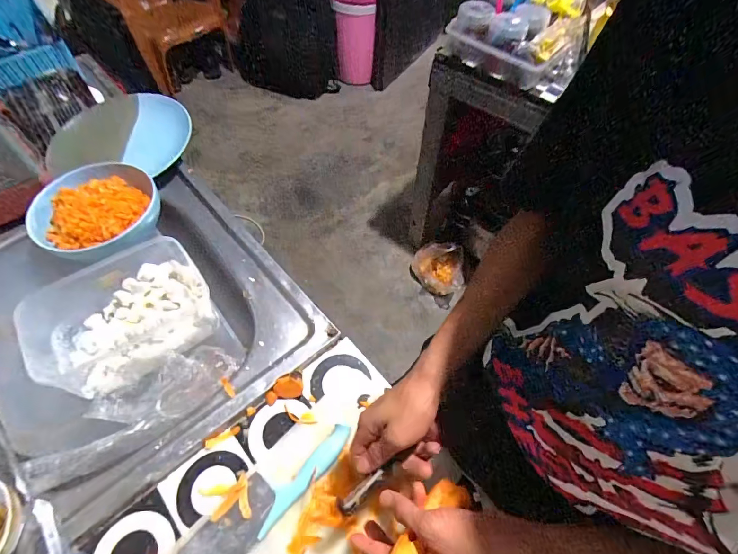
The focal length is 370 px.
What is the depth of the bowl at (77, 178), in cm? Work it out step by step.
Edges: (26, 213), (160, 213)
Actual size ≈ 19.6 cm
Size in pixels = 160 - 26 = 134 px
Depth = focal length × actual size / size in pixels = 370 × 19.6 / 134 = 54.1 cm
